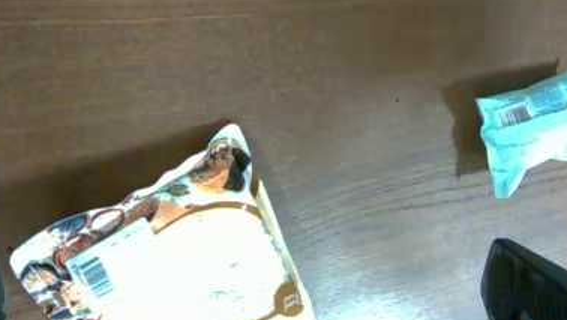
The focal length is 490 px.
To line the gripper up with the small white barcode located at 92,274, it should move 8.6 centimetres left and 13.6 centimetres down.
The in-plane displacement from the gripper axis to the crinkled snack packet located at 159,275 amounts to 5.1 centimetres left and 15.0 centimetres down.
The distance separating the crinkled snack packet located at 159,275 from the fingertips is 21.2 centimetres.
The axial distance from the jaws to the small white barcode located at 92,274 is 12.8 centimetres.
